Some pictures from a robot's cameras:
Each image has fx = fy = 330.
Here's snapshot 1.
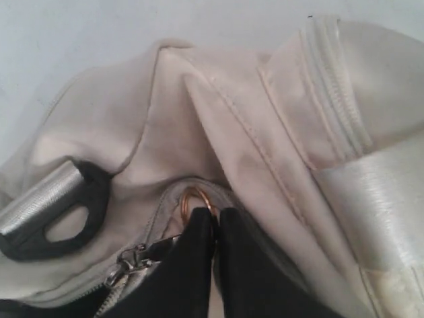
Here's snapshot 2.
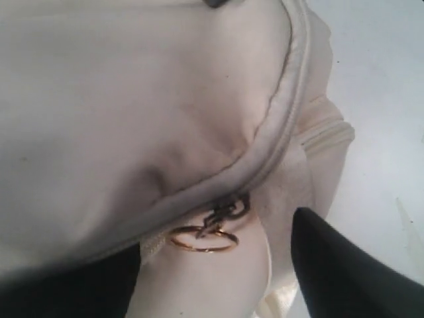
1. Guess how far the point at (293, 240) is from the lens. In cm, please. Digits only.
11.6
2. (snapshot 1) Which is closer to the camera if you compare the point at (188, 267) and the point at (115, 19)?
point at (188, 267)
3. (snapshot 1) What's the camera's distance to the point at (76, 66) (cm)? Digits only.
27.6
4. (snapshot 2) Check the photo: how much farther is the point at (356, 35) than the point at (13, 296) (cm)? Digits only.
35.2
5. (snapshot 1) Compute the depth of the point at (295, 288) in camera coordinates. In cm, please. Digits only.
7.1
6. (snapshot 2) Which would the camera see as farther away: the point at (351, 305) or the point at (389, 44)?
point at (389, 44)
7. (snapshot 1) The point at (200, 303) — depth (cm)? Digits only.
6.6
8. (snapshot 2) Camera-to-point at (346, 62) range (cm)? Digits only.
39.1
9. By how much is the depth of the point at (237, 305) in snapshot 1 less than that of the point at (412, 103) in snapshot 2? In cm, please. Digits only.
31.9
